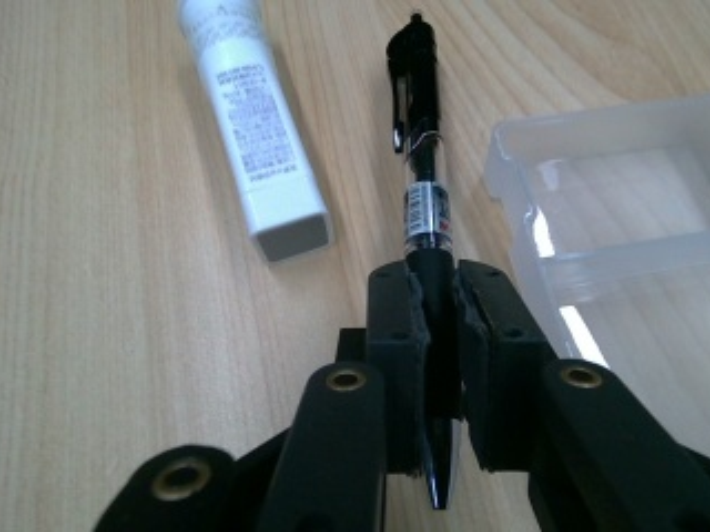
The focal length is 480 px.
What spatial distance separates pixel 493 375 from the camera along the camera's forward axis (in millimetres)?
71

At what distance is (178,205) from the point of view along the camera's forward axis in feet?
0.475

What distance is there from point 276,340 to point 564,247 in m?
0.083

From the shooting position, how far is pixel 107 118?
0.160m

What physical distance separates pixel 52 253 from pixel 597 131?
6.43 inches

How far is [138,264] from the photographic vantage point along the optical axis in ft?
0.449

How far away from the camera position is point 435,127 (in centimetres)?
13.0

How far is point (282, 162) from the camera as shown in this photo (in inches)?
4.88

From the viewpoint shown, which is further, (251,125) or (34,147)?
(34,147)

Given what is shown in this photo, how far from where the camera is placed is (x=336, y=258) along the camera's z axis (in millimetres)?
134

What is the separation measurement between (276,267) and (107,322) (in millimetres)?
45

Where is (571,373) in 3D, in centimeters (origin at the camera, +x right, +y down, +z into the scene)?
(3.1, 1.5, 6.7)

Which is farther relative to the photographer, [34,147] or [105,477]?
[34,147]

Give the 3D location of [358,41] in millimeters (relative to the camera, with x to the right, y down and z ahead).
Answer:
(1, -80, 170)

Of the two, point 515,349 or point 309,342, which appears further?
point 309,342

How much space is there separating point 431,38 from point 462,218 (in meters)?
0.063

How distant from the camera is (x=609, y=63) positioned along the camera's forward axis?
0.526 feet

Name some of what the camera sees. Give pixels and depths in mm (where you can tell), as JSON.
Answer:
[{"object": "clear plastic compartment box", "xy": [702, 247]}, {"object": "black pen", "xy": [422, 187], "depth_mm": 116}, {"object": "white lip-balm stick", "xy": [254, 123], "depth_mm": 129}]
